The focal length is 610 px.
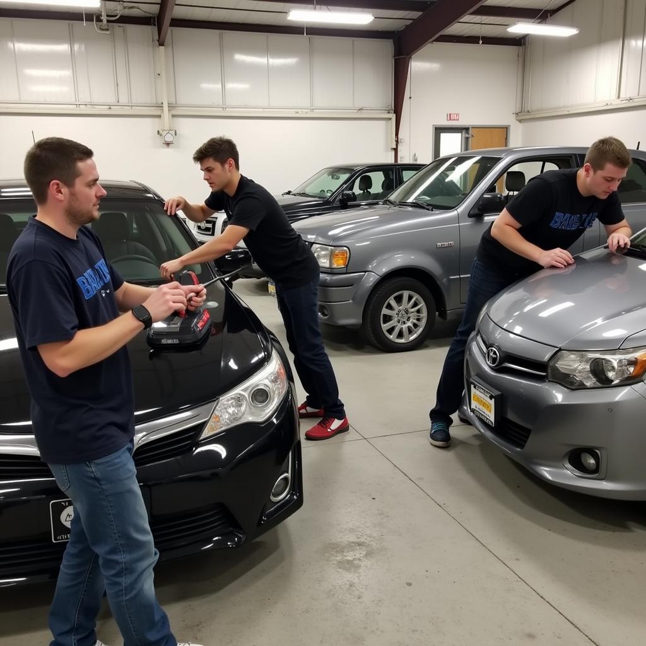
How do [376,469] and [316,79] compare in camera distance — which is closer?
[376,469]

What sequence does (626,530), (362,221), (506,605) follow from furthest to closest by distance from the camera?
(362,221)
(626,530)
(506,605)

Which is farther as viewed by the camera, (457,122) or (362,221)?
(457,122)

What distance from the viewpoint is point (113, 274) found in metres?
1.82

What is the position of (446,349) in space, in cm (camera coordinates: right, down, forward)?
(110, 23, 541)

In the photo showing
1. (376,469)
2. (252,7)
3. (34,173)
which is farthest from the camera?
(252,7)

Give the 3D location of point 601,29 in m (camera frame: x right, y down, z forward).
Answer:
(5.57, -5.86, 12.17)

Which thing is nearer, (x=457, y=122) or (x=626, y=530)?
(x=626, y=530)

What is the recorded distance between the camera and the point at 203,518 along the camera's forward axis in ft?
6.71

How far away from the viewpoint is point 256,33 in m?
12.3

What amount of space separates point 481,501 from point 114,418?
1966 mm

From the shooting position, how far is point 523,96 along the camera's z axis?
14648 mm

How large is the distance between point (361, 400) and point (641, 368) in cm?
215

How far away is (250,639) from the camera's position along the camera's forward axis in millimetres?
2037

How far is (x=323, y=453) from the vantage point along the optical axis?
3.42 metres

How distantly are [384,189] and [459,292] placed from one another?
12.7 ft

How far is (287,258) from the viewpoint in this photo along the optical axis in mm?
3254

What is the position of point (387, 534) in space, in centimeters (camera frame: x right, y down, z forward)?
(28, 91, 262)

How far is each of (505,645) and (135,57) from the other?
12261mm

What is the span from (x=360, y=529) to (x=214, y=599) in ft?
2.37

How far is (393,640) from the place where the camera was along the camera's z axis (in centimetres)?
202

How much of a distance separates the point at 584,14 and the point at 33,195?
46.2ft

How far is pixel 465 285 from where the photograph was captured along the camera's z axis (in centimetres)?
528
